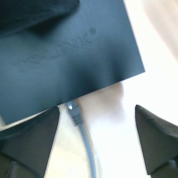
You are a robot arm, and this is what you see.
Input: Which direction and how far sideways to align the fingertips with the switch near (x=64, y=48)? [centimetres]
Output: left by 2.9
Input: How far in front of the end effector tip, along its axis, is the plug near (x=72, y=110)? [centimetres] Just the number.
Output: 1.3
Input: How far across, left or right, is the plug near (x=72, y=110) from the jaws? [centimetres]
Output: left by 2.9
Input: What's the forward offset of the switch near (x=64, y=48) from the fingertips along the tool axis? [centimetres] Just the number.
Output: 3.4
